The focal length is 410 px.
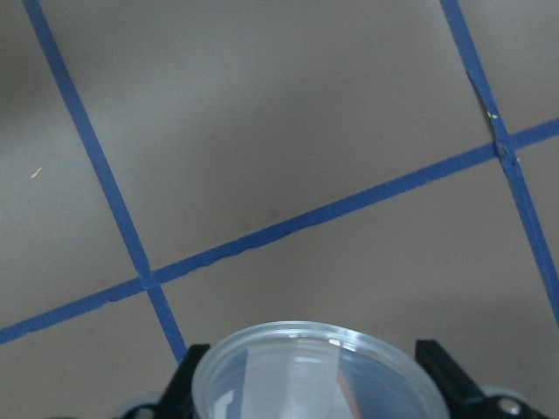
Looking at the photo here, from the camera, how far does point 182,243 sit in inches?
10.37

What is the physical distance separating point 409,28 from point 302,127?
86mm

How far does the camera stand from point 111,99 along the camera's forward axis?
10.13 inches

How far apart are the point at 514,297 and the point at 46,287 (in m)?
0.305

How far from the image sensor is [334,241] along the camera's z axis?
260 millimetres

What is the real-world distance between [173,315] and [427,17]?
24.5 cm

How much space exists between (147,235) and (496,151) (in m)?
0.226

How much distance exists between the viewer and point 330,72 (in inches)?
9.81

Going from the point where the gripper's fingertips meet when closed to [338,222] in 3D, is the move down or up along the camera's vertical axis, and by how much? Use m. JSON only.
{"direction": "up", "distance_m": 0.050}

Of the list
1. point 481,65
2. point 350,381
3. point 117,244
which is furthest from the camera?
point 117,244

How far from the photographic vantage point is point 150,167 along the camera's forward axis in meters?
0.260

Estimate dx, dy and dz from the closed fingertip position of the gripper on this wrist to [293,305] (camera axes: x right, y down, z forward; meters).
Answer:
(-0.004, 0.005, 0.104)

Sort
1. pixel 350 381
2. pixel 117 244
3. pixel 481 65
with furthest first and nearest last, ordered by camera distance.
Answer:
1. pixel 117 244
2. pixel 481 65
3. pixel 350 381

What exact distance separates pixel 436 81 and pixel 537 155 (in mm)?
78

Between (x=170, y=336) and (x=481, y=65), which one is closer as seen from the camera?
(x=481, y=65)

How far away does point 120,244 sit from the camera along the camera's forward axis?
0.265 metres

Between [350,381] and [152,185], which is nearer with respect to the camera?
[350,381]

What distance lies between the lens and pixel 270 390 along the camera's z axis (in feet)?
0.743

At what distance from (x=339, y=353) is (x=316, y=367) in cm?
1.5

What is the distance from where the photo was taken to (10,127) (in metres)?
0.262

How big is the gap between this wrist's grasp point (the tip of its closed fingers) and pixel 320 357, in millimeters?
71

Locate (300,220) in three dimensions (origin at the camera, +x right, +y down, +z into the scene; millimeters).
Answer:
(12, 7, 259)

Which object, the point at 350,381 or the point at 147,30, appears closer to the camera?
the point at 350,381

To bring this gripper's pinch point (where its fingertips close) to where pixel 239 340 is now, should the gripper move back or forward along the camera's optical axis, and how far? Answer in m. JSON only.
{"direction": "forward", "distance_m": 0.067}

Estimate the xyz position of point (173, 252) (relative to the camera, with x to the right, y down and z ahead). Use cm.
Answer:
(-7.0, 2.8, 26.4)

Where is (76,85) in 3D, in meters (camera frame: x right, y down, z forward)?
(-0.130, -0.079, 0.258)

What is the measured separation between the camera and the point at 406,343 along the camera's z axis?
264 mm
